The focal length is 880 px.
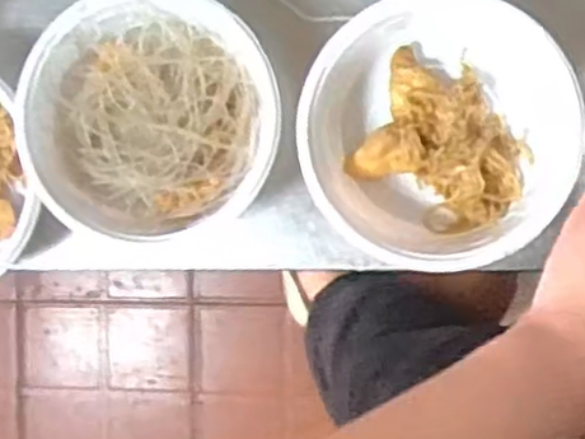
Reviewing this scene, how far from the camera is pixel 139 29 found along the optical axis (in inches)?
23.23

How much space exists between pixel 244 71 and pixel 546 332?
0.875ft

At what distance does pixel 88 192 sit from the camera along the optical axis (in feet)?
1.99

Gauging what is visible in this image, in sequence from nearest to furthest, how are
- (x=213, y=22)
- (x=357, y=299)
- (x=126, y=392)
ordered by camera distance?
(x=213, y=22) < (x=357, y=299) < (x=126, y=392)

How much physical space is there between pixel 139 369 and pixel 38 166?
3.063ft

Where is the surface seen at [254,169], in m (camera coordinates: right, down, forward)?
(-0.025, -0.033, 0.585)

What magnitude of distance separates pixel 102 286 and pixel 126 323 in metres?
0.07

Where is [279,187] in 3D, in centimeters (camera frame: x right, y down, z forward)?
(-0.9, -2.2, 61.5)

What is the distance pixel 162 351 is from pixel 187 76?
3.059 feet

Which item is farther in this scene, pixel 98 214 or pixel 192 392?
pixel 192 392

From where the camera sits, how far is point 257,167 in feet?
1.92

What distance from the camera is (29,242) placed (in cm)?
62.9

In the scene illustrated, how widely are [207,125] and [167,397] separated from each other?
963 millimetres

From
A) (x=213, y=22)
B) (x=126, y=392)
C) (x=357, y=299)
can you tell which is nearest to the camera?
(x=213, y=22)

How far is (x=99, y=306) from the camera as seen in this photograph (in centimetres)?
145.9

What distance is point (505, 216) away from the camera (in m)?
0.59

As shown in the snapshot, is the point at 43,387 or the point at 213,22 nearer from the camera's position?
the point at 213,22

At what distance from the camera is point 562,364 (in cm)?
44.1

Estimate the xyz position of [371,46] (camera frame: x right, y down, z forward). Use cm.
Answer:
(5.4, -11.7, 59.3)

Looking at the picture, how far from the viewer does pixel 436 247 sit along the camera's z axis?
600 mm

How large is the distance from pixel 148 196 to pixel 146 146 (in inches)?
1.36

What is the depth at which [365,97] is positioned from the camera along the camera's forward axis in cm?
61.0

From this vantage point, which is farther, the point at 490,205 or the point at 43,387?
the point at 43,387
